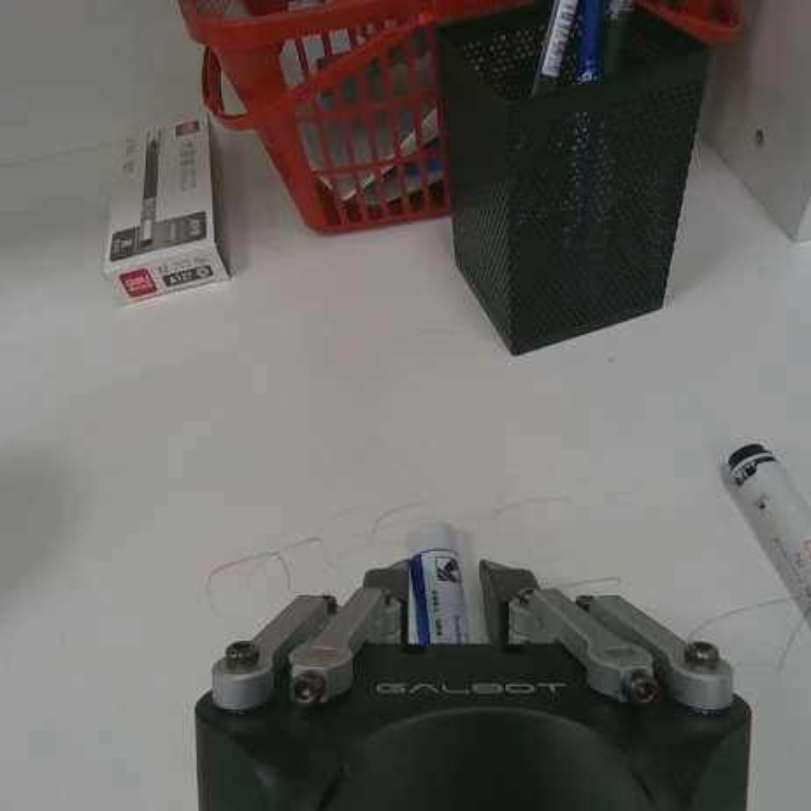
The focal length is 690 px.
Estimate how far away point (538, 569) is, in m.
0.229
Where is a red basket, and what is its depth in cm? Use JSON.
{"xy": [334, 79], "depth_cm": 27.7}
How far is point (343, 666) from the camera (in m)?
0.120
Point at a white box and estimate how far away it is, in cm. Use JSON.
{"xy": [165, 237], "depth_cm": 34.4}
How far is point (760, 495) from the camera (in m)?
0.221
